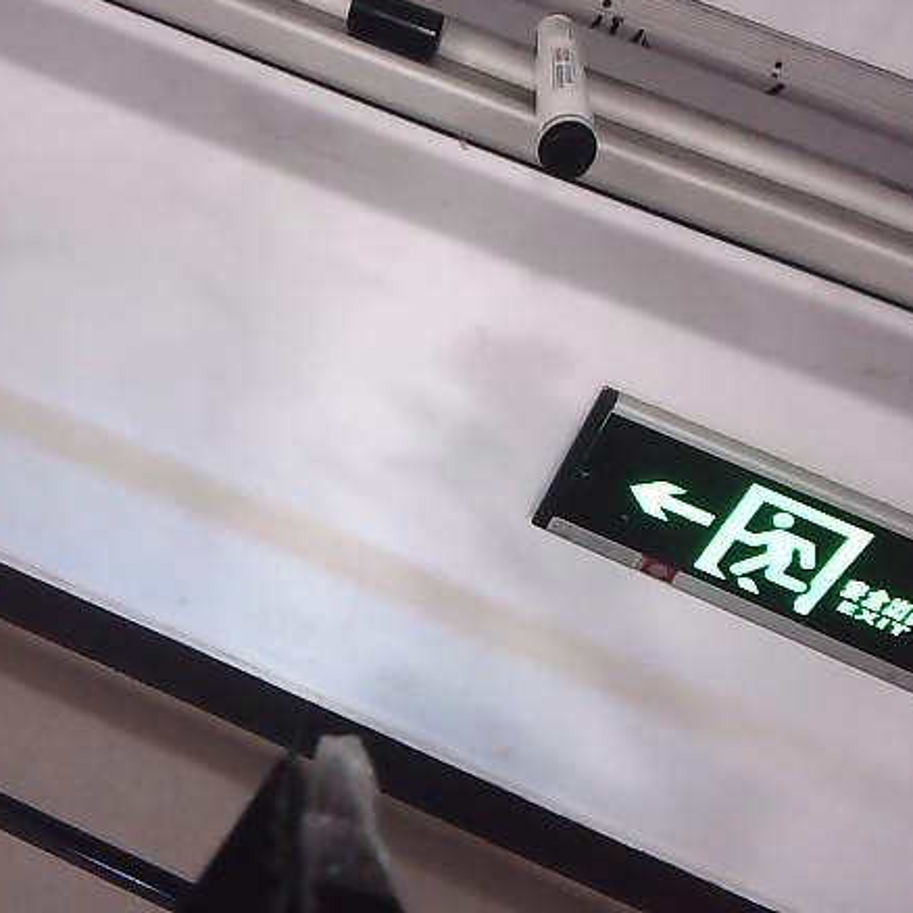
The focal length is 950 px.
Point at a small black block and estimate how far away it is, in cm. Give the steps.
Pixel: (397, 23)
Endpoints: (348, 7), (438, 41)
Apparent size = √((438 - 348)² + (41 - 7)²) = 96 px
Real size ≈ 3.4 cm
Distance from the camera = focal length · real size / apparent size = 950 · 3.4 / 96 = 33.6 cm
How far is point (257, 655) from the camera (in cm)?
113.4
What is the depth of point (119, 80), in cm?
76.6
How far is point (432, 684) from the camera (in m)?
1.063
